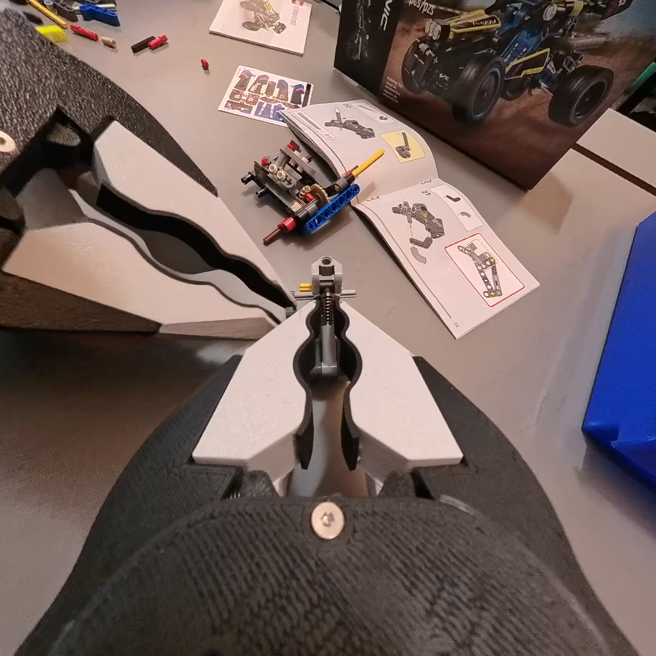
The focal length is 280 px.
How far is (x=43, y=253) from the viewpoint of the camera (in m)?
0.081

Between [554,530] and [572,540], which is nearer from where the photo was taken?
[554,530]

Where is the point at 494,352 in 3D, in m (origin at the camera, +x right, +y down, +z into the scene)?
(0.116, 0.017, 0.193)

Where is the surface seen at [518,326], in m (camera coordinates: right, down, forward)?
(0.142, -0.001, 0.206)

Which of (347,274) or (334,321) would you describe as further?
(347,274)

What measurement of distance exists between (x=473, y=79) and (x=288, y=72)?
18.9cm

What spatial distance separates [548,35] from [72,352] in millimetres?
382

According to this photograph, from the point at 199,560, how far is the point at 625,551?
23.0 cm

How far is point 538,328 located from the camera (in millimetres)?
209

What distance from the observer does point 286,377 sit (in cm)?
8.5

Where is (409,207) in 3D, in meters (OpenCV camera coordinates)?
(0.069, -0.101, 0.231)

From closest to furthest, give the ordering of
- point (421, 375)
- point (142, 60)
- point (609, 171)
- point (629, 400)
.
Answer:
point (421, 375) < point (629, 400) < point (142, 60) < point (609, 171)

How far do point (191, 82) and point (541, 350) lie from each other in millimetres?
383

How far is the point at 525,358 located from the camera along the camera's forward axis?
0.195m

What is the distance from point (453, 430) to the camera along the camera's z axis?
70 millimetres

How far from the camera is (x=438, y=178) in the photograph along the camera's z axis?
26.8 centimetres

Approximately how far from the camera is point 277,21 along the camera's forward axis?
337mm

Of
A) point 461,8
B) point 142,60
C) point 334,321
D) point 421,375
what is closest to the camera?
point 421,375

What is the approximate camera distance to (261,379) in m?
0.084

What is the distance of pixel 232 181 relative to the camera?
0.218 metres

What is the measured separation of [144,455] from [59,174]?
10.5 centimetres

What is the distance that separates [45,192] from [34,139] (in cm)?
1.9
